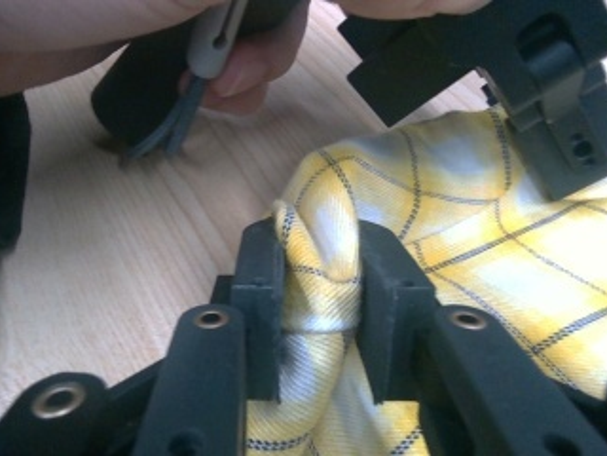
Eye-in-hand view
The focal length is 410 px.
(1) Check: pixel 257,337 nearer than 4 inches to camera? Return a boolean.
Solution: True
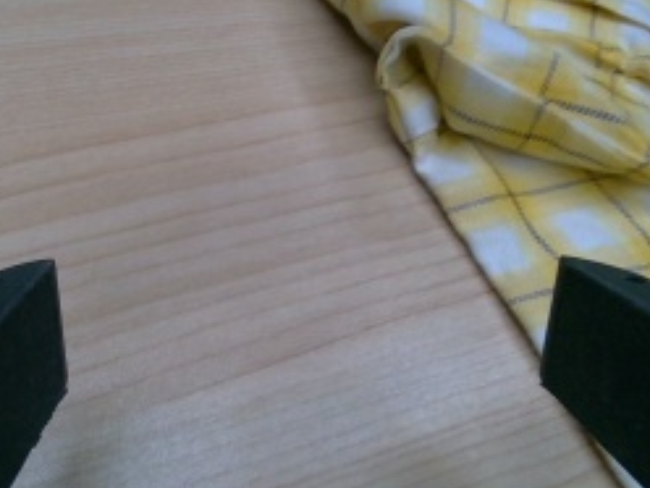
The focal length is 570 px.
(2) Check: pixel 420,221 nearer than 5 inches to camera? Return a boolean.
Solution: False
